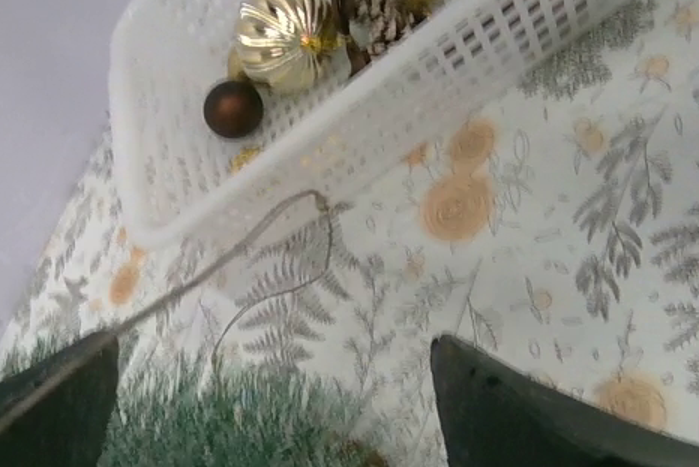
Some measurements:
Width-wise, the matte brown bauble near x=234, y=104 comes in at 0.05 m.
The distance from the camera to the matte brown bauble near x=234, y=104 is 0.45 m.
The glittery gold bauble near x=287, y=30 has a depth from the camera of 0.40 m.
